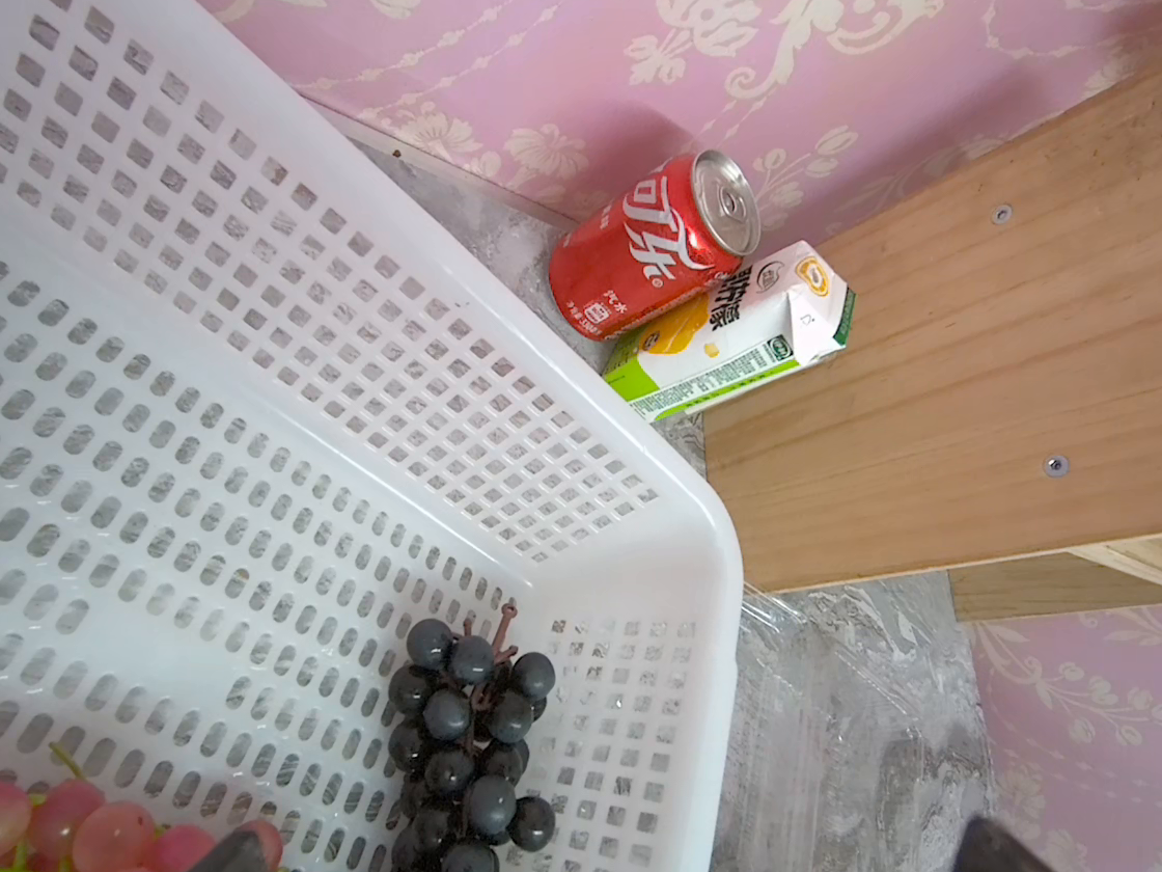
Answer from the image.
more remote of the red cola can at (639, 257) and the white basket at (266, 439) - the red cola can
